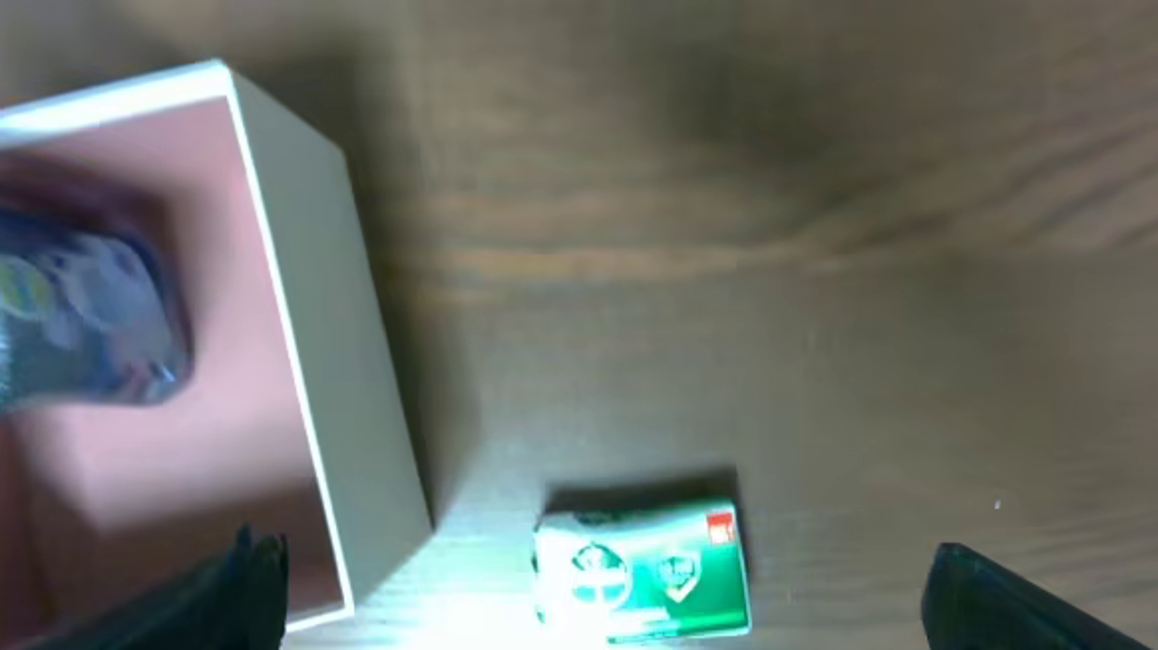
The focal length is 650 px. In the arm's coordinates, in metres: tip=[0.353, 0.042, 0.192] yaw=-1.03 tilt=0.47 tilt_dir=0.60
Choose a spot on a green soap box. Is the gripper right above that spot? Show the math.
Green soap box: pixel (641, 569)
Going straight down, the gripper lands at: (618, 447)
Error right in the picture ≈ 0.010 m
Error up in the picture ≈ -0.047 m
Picture right, in the arm's axes = (cos(yaw), sin(yaw)) = (cos(-1.03), sin(-1.03)) = (0.515, -0.857)
Picture up, in the arm's axes = (-sin(yaw), cos(yaw)) = (0.857, 0.515)
Move = error right × picture right + error up × picture up = 0.010 × (0.515, -0.857) + (-0.047) × (0.857, 0.515) = (-0.035, -0.033) m
Target = tip + move = (0.353, 0.042) + (-0.035, -0.033) = (0.318, 0.009) m
Length of the move = √((-0.035)² + (-0.033)²) = 0.048 m
Lined up (within 0.02 m)? 0.048 ≥ 0.02, so no
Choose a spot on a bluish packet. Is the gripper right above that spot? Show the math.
Bluish packet: pixel (80, 338)
Going straight down, the gripper lands at: (618, 447)
Error right in the picture ≈ -0.205 m
Error up in the picture ≈ 0.046 m
Picture right, in the arm's axes = (cos(yaw), sin(yaw)) = (cos(-1.03), sin(-1.03)) = (0.515, -0.857)
Picture up, in the arm's axes = (-sin(yaw), cos(yaw)) = (0.857, 0.515)
Move = error right × picture right + error up × picture up = -0.205 × (0.515, -0.857) + 0.046 × (0.857, 0.515) = (-0.066, 0.199) m
Target = tip + move = (0.353, 0.042) + (-0.066, 0.199) = (0.287, 0.241) m
Length of the move = √((-0.066)² + 0.199²) = 0.210 m
Lined up (within 0.02 m)? 0.210 ≥ 0.02, so no
